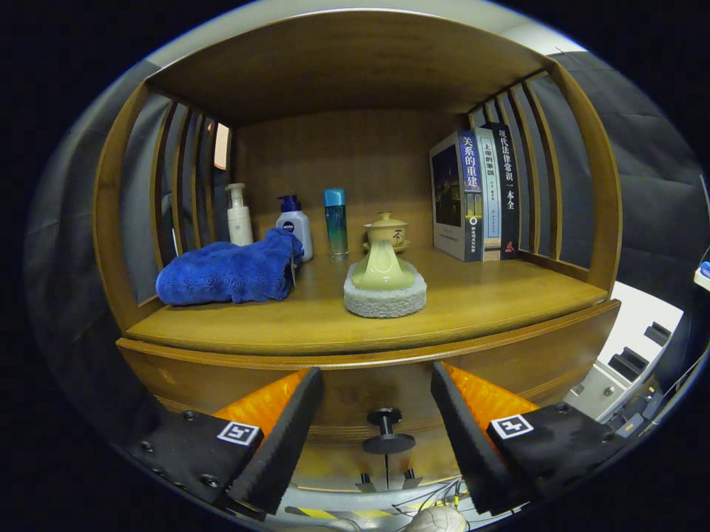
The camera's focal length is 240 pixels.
Operator: depth of the white pump bottle at (238, 216)
I need it in millimetres.
Robot: 408 mm
Operator: depth of the drawer at (367, 384)
I need it in millimetres.
Robot: 139 mm
Operator: depth of the blue cap at (290, 204)
I need it in millimetres.
Robot: 419 mm
Operator: depth of the lidded cup at (387, 229)
I need it in millimetres.
Robot: 416 mm
Operator: depth of the slim blue bottle at (336, 222)
I need it in millimetres.
Robot: 424 mm
Operator: depth of the spot at (345, 272)
I need it in millimetres.
Robot: 351 mm
